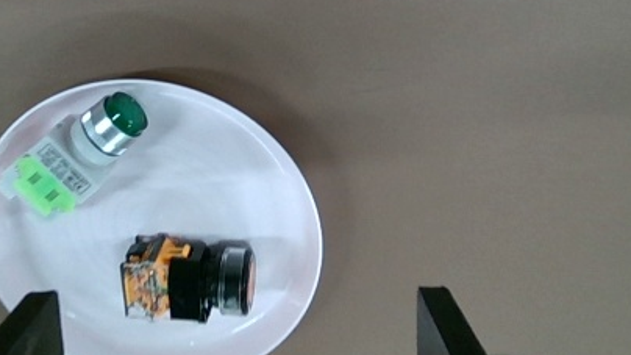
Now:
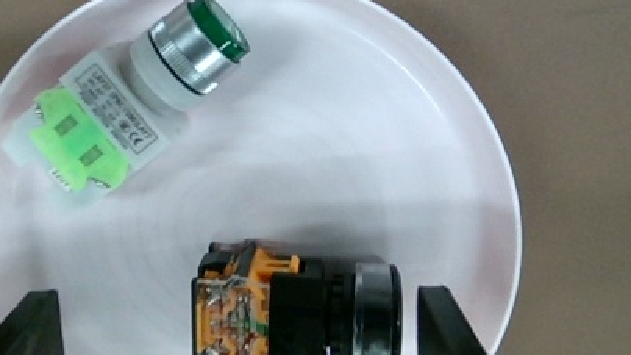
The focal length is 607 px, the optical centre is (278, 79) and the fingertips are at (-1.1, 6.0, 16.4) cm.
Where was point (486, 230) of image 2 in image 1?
[304, 225]
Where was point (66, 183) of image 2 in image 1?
[38, 211]
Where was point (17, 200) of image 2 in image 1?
[10, 213]
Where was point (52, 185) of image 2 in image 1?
[30, 209]
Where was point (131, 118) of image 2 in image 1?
[74, 174]
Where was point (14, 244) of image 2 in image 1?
[10, 239]
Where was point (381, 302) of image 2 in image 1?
[235, 273]
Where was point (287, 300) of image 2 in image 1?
[178, 275]
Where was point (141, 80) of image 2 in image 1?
[78, 151]
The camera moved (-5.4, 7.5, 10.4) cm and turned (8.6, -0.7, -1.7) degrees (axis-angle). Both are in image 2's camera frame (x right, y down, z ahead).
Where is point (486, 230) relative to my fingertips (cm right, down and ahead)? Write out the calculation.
In image 1: (304, 225)
Lens distortion: small
With the camera's turn undone = (304, 225) rotated by (-8.6, 0.7, 1.7) degrees = (307, 327)
Parallax in x = 307 - 486 = -179 px
Pixels from centre = 307 - 278 = 29 px
Depth = (focal length · move right - pixels from centre · move ahead) / parallax = (607 · (-5.4) - 29 · 10.4) / (-179) = (-3277.8 - 301.6) / (-179) = -3579.4 / (-179) = 20.0 cm
Right of the camera = (x - centre x) · depth / focal length = (486 - 278) · 20.0 / 607 = 6.9 cm
Down from the camera = (y - centre y) · depth / focal length = (230 - 79) · 20.0 / 607 = 5.0 cm
Offset = (right, down, depth) - fingertips = (6.9, 5.0, 20.0) - (-1.1, 6.0, 16.4) = (8.0, -1.0, 3.6) cm
Between the fingers? no
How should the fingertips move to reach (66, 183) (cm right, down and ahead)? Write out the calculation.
In image 1: (38, 211)
Lens distortion: small
With the camera's turn undone = (38, 211) rotated by (-8.6, 0.7, 1.7) degrees = (31, 302)
Parallax in y = 302 - 183 = 119 px
Pixels from centre = 302 - 79 = 223 px
Depth = (focal length · move down - pixels from centre · move ahead) / parallax = (607 · 7.5 - 223 · 10.4) / 119 = (4552.5 - 2319.2) / 119 = 2233.3 / 119 = 18.8 cm
Right of the camera = (x - centre x) · depth / focal length = (66 - 278) · 18.8 / 607 = -6.6 cm
Down from the camera = (y - centre y) · depth / focal length = (183 - 79) · 18.8 / 607 = 3.2 cm
Offset = (right, down, depth) - fingertips = (-6.6, 3.2, 18.8) - (-1.1, 6.0, 16.4) = (-5.5, -2.8, 2.4) cm
Between the fingers? no
